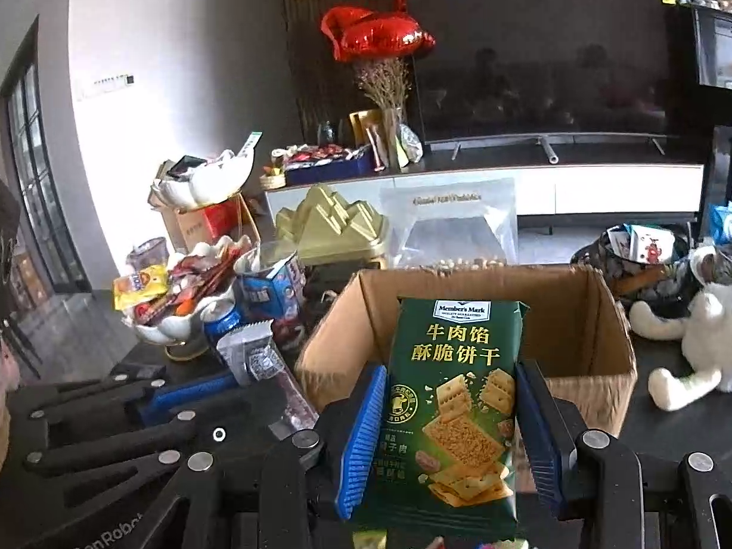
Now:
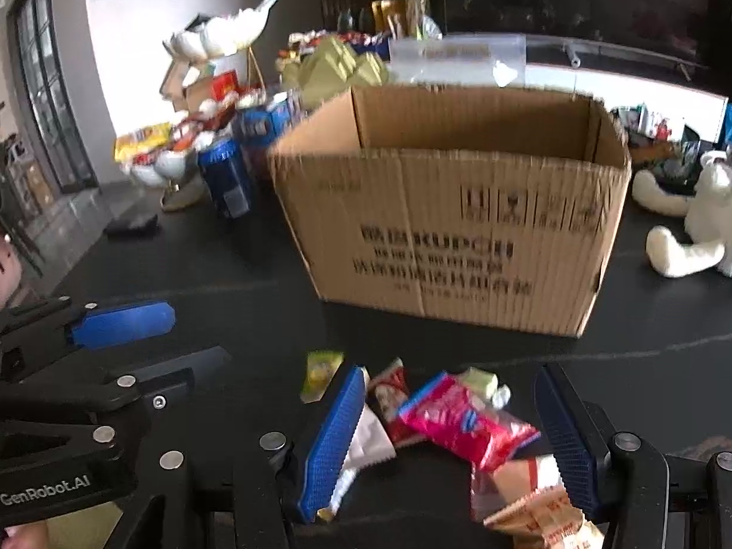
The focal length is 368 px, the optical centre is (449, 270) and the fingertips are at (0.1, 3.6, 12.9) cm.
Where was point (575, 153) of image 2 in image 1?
[577, 329]
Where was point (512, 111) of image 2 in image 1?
[516, 290]
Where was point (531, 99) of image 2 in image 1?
[533, 277]
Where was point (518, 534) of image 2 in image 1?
out of view
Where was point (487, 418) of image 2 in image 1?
out of view
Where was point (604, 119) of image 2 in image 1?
[604, 295]
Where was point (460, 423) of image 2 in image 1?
out of view
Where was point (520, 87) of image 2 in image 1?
[520, 259]
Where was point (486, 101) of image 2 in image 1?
[491, 282]
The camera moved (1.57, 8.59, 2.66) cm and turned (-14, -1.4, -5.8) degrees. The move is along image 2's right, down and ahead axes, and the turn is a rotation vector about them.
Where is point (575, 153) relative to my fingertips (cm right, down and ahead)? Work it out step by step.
Same point in image 1: (577, 329)
Lens distortion: too large to triangulate
Depth ~ 31.4 cm
Right of the camera ~ 11.6 cm
Down from the camera ~ -10.8 cm
Offset = (right, down, depth) - fingertips = (11.6, -10.8, 31.4) - (0.1, 3.6, 12.9) = (11.5, -14.4, 18.5) cm
Would closing now pinch that exact spot? no
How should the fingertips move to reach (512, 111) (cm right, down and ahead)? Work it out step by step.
Same point in image 1: (516, 290)
Lens distortion: too large to triangulate
Depth ~ 30.2 cm
Right of the camera ~ 5.6 cm
Down from the camera ~ -14.1 cm
Offset = (right, down, depth) - fingertips = (5.6, -14.1, 30.2) - (0.1, 3.6, 12.9) = (5.5, -17.7, 17.3) cm
Would closing now pinch that exact spot? no
